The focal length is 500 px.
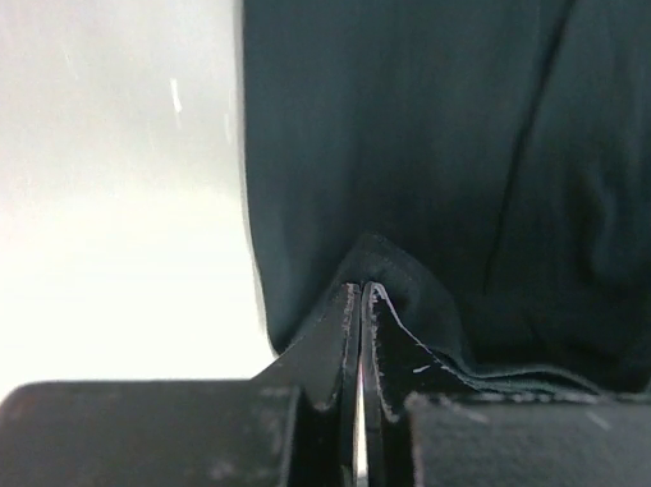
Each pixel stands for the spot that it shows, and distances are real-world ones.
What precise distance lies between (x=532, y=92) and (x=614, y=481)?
0.181 metres

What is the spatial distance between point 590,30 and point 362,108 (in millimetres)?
90

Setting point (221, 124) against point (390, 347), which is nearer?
point (390, 347)

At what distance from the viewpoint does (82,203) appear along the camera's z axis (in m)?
0.186

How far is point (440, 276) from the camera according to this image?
214 mm

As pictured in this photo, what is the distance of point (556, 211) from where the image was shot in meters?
0.211

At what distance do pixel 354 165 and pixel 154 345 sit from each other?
0.119 metres

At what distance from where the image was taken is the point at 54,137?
0.568ft

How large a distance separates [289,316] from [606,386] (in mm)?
157

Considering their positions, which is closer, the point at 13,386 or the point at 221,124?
the point at 221,124

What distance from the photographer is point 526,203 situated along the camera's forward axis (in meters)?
0.206

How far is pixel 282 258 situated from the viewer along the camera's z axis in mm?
202

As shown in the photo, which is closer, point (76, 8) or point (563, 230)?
point (76, 8)

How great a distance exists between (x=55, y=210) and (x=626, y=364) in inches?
10.08

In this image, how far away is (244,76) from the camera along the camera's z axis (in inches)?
6.87

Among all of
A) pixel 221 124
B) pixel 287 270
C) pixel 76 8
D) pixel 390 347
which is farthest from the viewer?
pixel 287 270

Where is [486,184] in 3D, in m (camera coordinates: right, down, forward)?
(0.065, -0.024, 0.198)

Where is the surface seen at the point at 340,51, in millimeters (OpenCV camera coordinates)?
(5, -64, 166)

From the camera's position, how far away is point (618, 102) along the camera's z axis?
7.56 inches

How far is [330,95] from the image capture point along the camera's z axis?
172 millimetres

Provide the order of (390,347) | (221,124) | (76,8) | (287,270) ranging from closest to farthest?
1. (390,347)
2. (76,8)
3. (221,124)
4. (287,270)

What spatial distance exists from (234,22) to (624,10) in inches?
5.63

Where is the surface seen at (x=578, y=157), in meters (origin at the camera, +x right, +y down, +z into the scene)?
(0.106, -0.036, 0.200)
